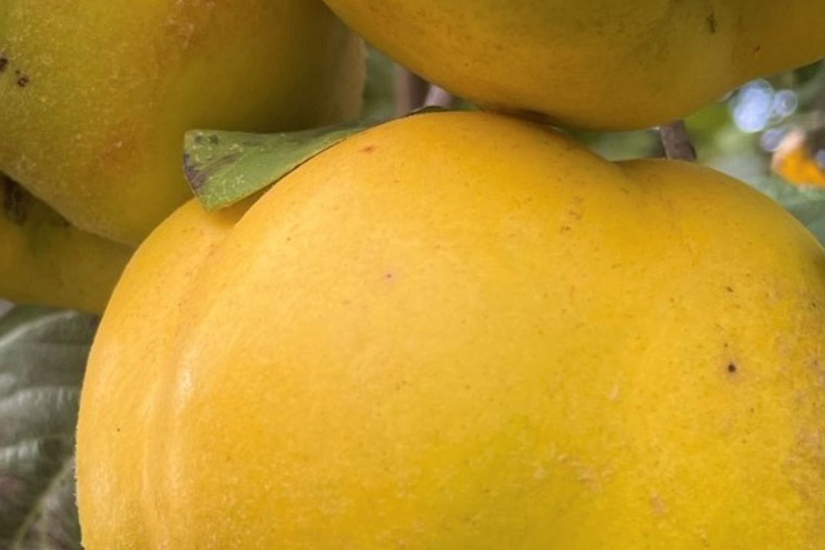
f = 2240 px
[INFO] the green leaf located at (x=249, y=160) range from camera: 26 centimeters
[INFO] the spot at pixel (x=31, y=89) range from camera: 28 centimeters
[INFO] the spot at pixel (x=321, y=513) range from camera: 23 centimeters
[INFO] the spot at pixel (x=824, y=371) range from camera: 25 centimeters
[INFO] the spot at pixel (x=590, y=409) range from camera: 23 centimeters
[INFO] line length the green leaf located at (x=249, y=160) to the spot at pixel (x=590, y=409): 5 centimeters
